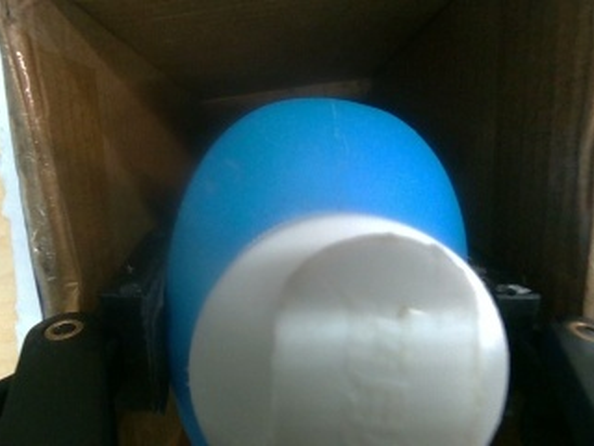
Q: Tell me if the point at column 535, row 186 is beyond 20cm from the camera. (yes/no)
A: No.
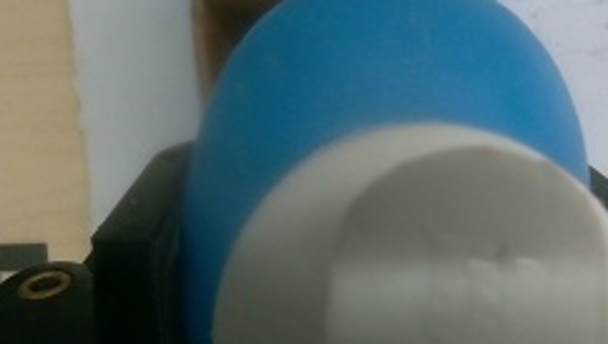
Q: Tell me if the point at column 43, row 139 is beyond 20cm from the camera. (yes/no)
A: Yes.
